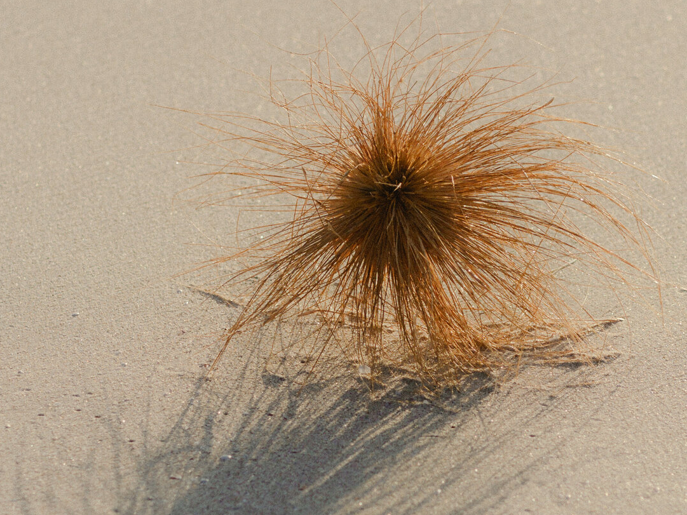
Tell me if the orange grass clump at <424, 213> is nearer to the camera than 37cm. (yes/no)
no
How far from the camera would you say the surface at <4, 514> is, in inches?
33.0in
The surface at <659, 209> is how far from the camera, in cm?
106.6cm
